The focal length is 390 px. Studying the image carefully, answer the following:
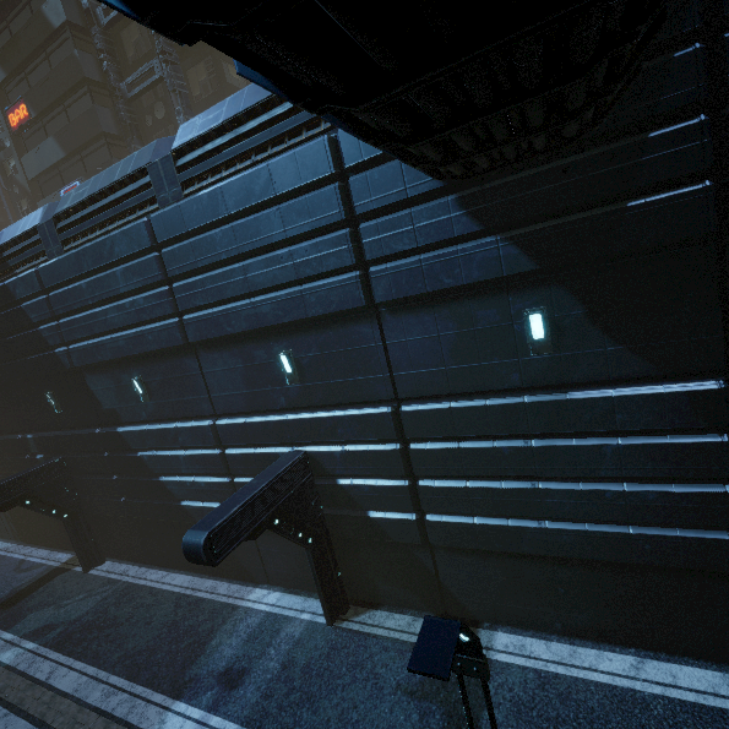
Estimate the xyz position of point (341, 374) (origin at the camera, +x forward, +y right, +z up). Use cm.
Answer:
(964, -56, -23)

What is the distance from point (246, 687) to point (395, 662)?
3.71m

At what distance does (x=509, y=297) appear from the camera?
7512 millimetres

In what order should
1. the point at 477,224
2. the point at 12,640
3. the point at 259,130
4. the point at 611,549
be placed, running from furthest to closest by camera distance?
the point at 12,640 > the point at 259,130 > the point at 611,549 > the point at 477,224

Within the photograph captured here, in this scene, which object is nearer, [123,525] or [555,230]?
[555,230]

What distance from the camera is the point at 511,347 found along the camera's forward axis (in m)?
7.75

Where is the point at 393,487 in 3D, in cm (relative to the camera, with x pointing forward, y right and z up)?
(964, 73, -298)

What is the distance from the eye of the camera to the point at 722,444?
652 cm

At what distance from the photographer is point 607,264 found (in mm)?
6685

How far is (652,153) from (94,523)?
21.8 meters

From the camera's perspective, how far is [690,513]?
702cm

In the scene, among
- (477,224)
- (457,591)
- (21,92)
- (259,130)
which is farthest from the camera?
(21,92)

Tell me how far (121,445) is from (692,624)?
1660 centimetres

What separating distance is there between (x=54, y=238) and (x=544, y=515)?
16800mm

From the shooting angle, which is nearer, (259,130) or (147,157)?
(259,130)

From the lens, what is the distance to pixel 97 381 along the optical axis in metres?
14.1

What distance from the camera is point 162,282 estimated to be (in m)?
11.2

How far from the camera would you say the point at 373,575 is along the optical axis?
36.2 ft

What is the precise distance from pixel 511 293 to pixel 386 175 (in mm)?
3363

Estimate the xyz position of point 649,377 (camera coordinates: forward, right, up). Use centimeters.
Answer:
(707, 522, -24)

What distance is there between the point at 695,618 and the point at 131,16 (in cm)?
1170

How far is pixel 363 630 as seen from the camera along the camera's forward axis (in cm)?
1057

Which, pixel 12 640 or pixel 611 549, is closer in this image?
pixel 611 549
